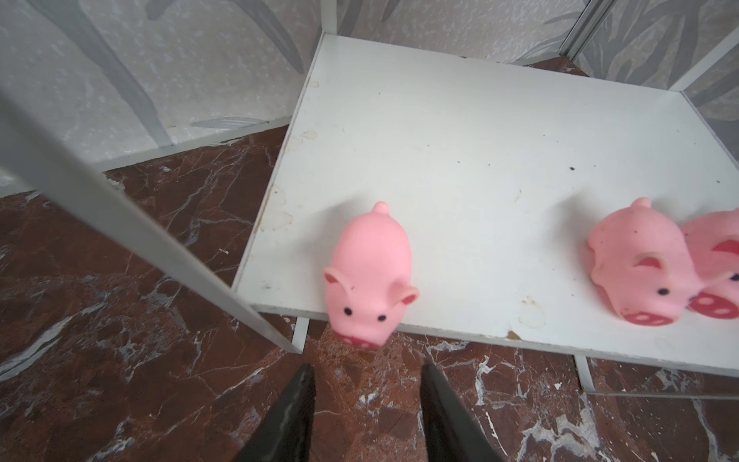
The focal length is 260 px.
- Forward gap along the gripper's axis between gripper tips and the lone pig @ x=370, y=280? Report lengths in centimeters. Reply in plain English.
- The remaining forward travel before the fingers are even with the lone pig @ x=370, y=280 is 1.0cm.
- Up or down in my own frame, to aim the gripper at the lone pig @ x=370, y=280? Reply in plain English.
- In the tool frame, pointing straight at the lone pig @ x=370, y=280 requires the gripper to move up.
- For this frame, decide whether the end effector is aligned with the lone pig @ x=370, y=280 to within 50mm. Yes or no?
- yes
